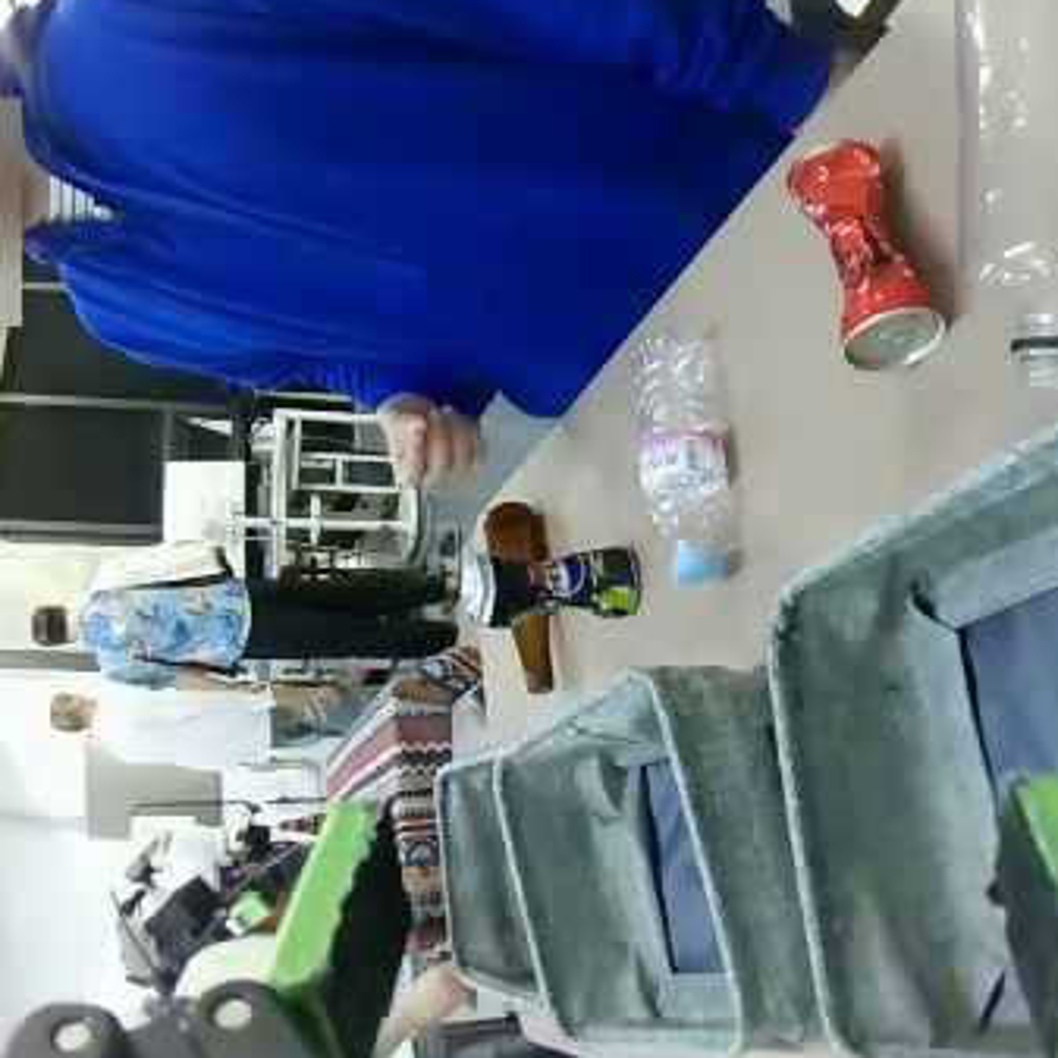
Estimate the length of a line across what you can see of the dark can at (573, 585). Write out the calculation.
Real size ~ 13.4 cm
Edges: (462, 591), (638, 583)
Size in the image = sqrt((638 - 462)**2 + (591 - 583)**2) = 176 px
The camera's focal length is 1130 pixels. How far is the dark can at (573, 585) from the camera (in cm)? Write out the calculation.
Distance from the camera = focal length * real size / size in the image = 1130 * 13.4 / 176 = 86.0 cm
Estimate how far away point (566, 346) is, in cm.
97.7
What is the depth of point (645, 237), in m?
0.91
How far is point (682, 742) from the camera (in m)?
0.57
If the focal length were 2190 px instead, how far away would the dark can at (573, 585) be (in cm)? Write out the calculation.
Distance from the camera = focal length * real size / size in the image = 2190 * 13.4 / 176 = 166.7 cm
